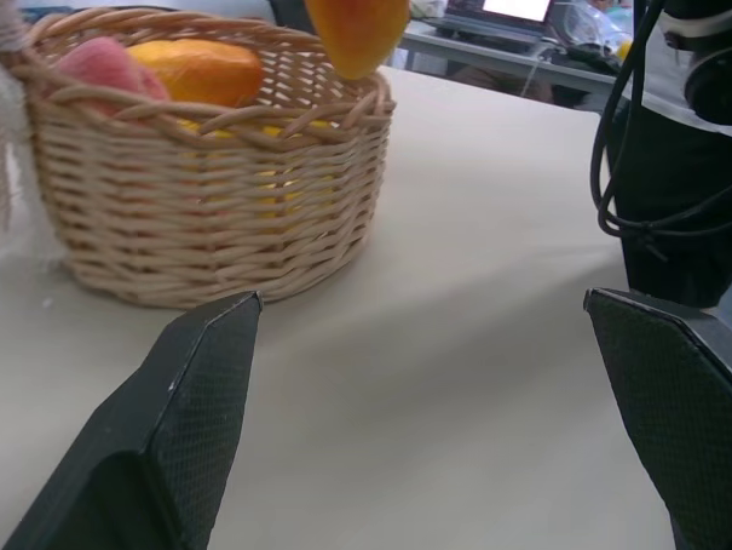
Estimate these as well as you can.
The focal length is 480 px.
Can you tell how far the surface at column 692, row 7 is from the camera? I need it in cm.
The surface at column 692, row 7 sits about 23 centimetres away.
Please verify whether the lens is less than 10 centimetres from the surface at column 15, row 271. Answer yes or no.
No
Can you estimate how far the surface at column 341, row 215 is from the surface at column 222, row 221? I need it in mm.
Approximately 56 millimetres.
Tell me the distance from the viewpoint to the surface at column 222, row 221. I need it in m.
About 0.21 metres.
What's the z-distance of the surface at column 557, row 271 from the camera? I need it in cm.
33 centimetres from the camera.
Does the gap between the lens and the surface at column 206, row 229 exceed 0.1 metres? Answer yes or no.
Yes
